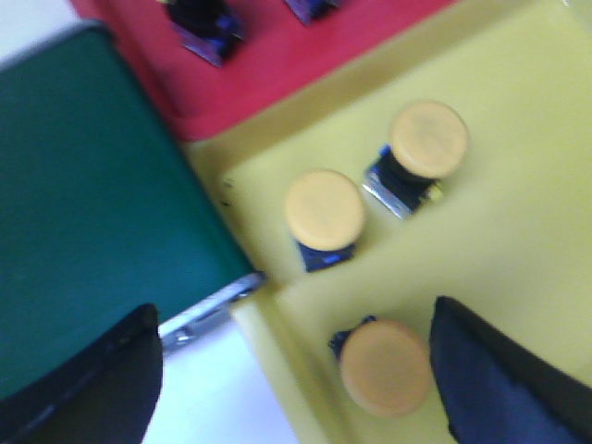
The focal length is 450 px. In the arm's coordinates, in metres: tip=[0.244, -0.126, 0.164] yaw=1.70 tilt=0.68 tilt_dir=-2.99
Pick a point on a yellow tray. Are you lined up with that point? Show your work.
Yellow tray: at (502, 245)
Where the gripper would land, going straight down: (311, 349)
Error right in the image ≈ 0.119 m
Error up in the image ≈ 0.059 m
Image right, in the arm's axes = (cos(yaw), sin(yaw)) = (cos(1.70), sin(1.70)) = (-0.129, 0.992)
Image up, in the arm's axes = (-sin(yaw), cos(yaw)) = (-0.992, -0.129)
Move = error right × image right + error up × image up = 0.119 × (-0.129, 0.992) + 0.059 × (-0.992, -0.129) = (-0.074, 0.110) m
Target = tip + move = (0.244, -0.126) + (-0.074, 0.110) = (0.170, -0.016) m
Length of the move = √((-0.074)² + 0.110²) = 0.133 m
Lined up (within 0.02 m)? 0.133 ≥ 0.02, so no
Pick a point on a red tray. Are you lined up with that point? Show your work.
Red tray: at (202, 99)
Where the gripper would land, going straight down: (311, 349)
Error right in the image ≈ -0.067 m
Error up in the image ≈ 0.160 m
Image right, in the arm's axes = (cos(yaw), sin(yaw)) = (cos(1.70), sin(1.70)) = (-0.129, 0.992)
Image up, in the arm's axes = (-sin(yaw), cos(yaw)) = (-0.992, -0.129)
Move = error right × image right + error up × image up = -0.067 × (-0.129, 0.992) + 0.160 × (-0.992, -0.129) = (-0.150, -0.087) m
Target = tip + move = (0.244, -0.126) + (-0.150, -0.087) = (0.094, -0.213) m
Length of the move = √((-0.150)² + (-0.087)²) = 0.173 m
Lined up (within 0.02 m)? 0.173 ≥ 0.02, so no
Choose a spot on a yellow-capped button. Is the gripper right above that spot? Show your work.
Yellow-capped button: at (326, 215)
Where the gripper would land, going straight down: (311, 349)
Error right in the image ≈ 0.009 m
Error up in the image ≈ 0.056 m
Image right, in the arm's axes = (cos(yaw), sin(yaw)) = (cos(1.70), sin(1.70)) = (-0.129, 0.992)
Image up, in the arm's axes = (-sin(yaw), cos(yaw)) = (-0.992, -0.129)
Move = error right × image right + error up × image up = 0.009 × (-0.129, 0.992) + 0.056 × (-0.992, -0.129) = (-0.057, 0.002) m
Target = tip + move = (0.244, -0.126) + (-0.057, 0.002) = (0.187, -0.124) m
Length of the move = √((-0.057)² + 0.002²) = 0.057 m
Lined up (within 0.02 m)? 0.057 ≥ 0.02, so no
